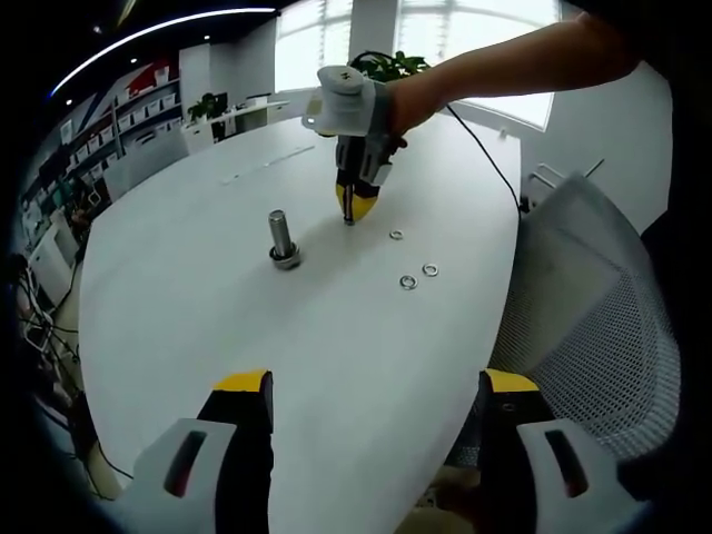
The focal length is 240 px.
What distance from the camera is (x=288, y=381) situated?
0.564ft

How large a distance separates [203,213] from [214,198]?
5.7 cm

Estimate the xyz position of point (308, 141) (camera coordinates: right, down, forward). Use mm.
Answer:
(-201, -428, 673)

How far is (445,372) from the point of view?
0.607 feet

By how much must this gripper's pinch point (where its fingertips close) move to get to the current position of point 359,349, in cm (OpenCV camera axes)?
(-1.2, 1.0, 8.3)

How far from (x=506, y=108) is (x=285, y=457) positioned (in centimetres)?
290.3

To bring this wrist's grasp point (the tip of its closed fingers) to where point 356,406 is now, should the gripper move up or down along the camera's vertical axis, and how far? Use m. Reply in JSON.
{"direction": "down", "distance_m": 0.046}

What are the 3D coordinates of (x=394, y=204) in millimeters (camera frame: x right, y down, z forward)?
(41, -113, 380)

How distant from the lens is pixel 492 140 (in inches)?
39.96

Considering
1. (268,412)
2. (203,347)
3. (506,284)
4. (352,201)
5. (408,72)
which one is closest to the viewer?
(268,412)

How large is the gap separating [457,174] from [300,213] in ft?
1.312

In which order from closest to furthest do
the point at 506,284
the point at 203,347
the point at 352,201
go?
the point at 203,347, the point at 506,284, the point at 352,201

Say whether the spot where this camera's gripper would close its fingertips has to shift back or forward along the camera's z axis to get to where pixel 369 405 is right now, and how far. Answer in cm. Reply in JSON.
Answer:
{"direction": "forward", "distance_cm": 4.8}

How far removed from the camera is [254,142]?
0.710 meters

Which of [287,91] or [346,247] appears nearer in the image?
[346,247]

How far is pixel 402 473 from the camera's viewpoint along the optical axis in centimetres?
12.3

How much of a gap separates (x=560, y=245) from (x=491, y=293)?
0.140 meters

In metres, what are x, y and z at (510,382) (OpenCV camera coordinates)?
(0.066, 0.052, 0.088)

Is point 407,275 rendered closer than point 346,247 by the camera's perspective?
Yes

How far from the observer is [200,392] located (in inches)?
5.88

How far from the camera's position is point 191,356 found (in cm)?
17.2

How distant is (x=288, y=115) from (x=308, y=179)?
3.411m

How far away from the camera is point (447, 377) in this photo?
0.181 m

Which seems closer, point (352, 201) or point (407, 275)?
point (407, 275)

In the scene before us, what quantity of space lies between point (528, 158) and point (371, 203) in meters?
2.550

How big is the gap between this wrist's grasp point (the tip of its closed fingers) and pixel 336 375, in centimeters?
7.6

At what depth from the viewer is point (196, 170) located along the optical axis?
21.19 inches
